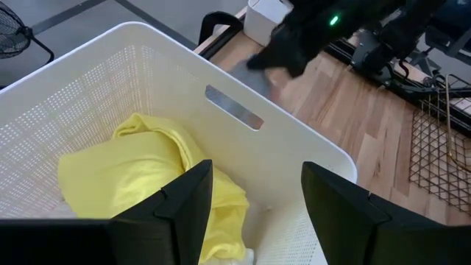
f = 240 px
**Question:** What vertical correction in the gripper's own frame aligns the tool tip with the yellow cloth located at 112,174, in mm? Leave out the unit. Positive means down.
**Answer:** 70

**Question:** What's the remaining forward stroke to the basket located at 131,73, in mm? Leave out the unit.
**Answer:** 220

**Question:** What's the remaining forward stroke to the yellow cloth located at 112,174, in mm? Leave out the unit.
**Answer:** 125

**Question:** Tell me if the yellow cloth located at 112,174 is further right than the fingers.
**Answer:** No

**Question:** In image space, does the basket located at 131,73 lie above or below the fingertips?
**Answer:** Above

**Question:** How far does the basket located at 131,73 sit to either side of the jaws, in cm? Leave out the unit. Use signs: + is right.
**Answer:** -14.8

